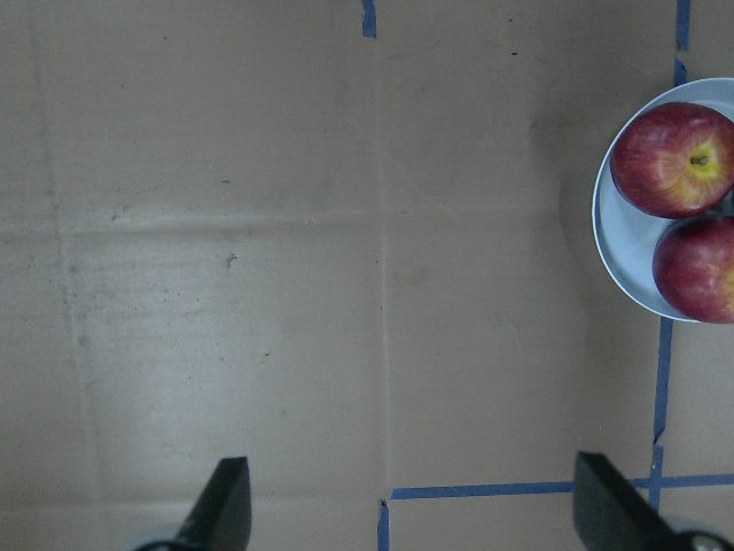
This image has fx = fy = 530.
<question>When laying out callouts, which side of the apple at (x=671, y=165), left or right, is farther from the gripper?
a: right
b: left</question>
<answer>a: right</answer>
<question>If the gripper must move away from the apple, should it shift right or left in this view?
a: left
b: right</question>
<answer>a: left</answer>
